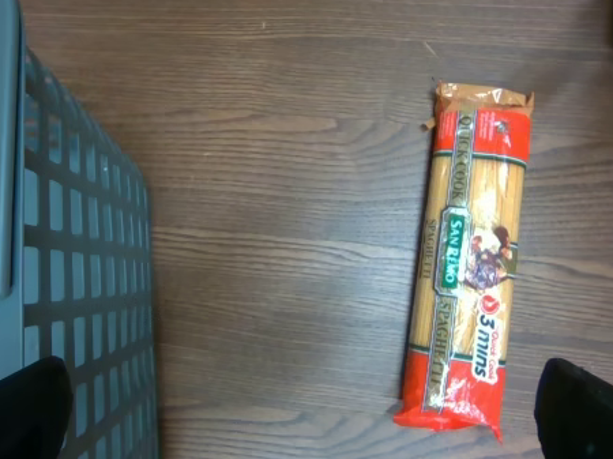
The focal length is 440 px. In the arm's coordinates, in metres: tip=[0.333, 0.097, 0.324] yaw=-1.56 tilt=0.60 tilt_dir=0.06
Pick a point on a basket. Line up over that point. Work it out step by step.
Basket: at (6, 210)
Going straight down, the gripper lands at: (308, 310)
Gap right in the image ~ -0.111 m
Gap up in the image ~ 0.047 m
Image right, in the arm's axes = (cos(yaw), sin(yaw)) = (cos(-1.56), sin(-1.56)) = (0.011, -1.000)
Image up, in the arm's axes = (-sin(yaw), cos(yaw)) = (1.000, 0.011)
Move = gap right * image right + gap up * image up = -0.111 * (0.011, -1.000) + 0.047 * (1.000, 0.011) = (0.046, 0.112) m
Target = tip + move = (0.333, 0.097) + (0.046, 0.112) = (0.379, 0.209) m
Distance to move = sqrt(0.046**2 + 0.112**2) = 0.121 m
Lined up before the move (within 0.02 m)? 0.121 >= 0.02, so no
